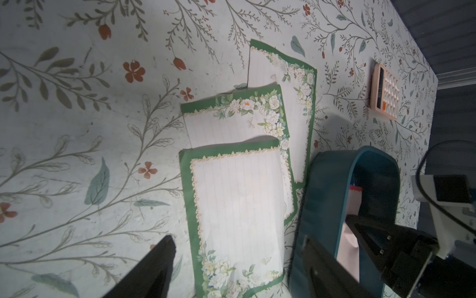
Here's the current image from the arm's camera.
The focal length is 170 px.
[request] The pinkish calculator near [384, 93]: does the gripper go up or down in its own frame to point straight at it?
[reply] up
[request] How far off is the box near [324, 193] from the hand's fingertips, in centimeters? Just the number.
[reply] 17.1
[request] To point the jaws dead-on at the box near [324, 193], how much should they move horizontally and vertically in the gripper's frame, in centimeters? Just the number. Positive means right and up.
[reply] 11.5, -6.2
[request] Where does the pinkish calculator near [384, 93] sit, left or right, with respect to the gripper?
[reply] right
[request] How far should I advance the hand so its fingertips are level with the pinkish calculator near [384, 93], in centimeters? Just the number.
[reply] 28.3
